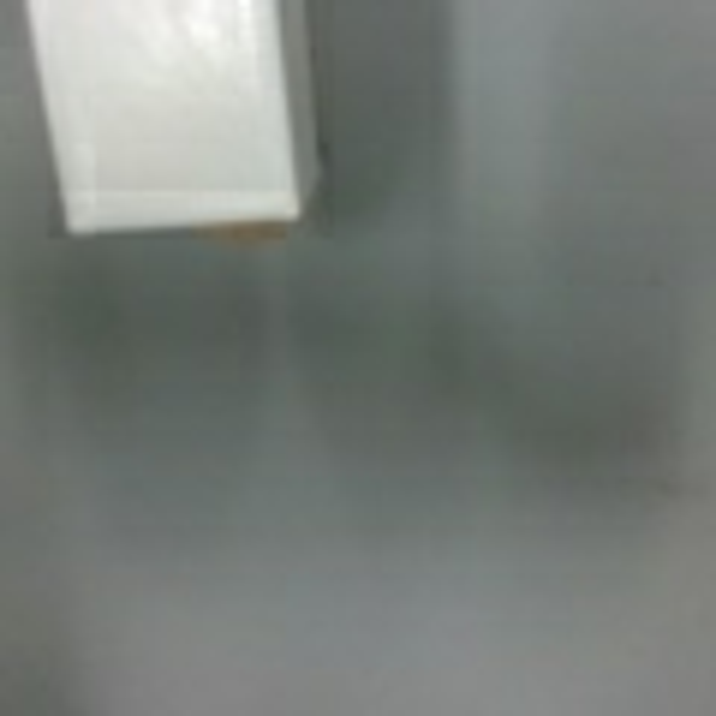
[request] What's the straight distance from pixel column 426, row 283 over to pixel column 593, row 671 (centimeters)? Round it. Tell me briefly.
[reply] The distance is about 8 cm.
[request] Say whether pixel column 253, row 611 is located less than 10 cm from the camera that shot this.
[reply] no
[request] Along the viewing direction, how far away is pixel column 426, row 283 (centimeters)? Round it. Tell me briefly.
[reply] Estimated at 15 cm.
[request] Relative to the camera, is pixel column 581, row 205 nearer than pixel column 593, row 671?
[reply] yes
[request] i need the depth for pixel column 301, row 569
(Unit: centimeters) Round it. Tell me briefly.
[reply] Its depth is about 17 cm.
